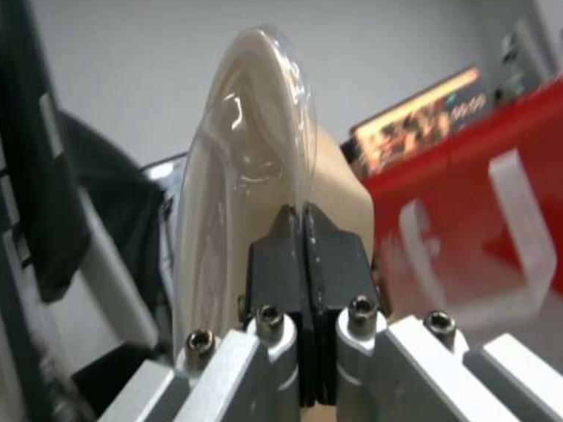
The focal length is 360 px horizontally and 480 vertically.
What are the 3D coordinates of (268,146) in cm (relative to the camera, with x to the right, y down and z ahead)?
(-0.6, -2.3, 16.8)

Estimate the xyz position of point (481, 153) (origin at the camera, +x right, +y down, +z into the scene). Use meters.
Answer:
(0.171, -0.037, 0.313)

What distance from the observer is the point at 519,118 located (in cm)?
29.6

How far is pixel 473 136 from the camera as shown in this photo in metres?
0.319

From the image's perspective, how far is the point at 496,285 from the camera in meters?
0.329

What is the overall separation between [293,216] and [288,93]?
0.135 ft

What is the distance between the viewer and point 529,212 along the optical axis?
30.6 centimetres

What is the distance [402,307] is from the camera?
16.20 inches

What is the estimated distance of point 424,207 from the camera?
0.357 meters

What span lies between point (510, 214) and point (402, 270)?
0.114m

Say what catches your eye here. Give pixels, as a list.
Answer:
- clear domed lid [247, 175]

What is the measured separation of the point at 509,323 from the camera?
0.327 metres

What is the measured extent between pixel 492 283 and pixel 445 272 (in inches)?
1.59

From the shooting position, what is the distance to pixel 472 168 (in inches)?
12.64

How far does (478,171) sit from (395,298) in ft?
0.479
